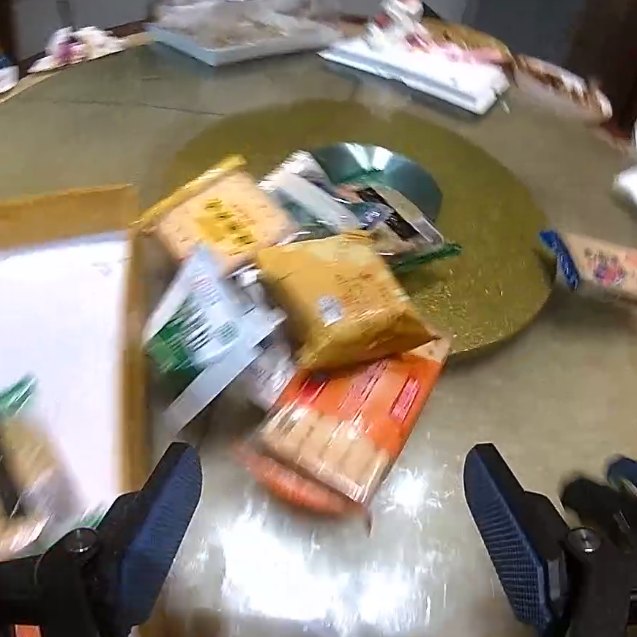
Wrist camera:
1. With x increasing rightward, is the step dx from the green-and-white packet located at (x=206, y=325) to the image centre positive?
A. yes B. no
A
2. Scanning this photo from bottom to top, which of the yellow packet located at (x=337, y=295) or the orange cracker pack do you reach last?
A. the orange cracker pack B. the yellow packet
B
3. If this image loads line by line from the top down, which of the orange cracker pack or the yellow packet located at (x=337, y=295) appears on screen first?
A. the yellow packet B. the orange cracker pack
A
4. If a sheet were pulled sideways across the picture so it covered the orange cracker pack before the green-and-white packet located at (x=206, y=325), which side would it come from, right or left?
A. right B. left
A
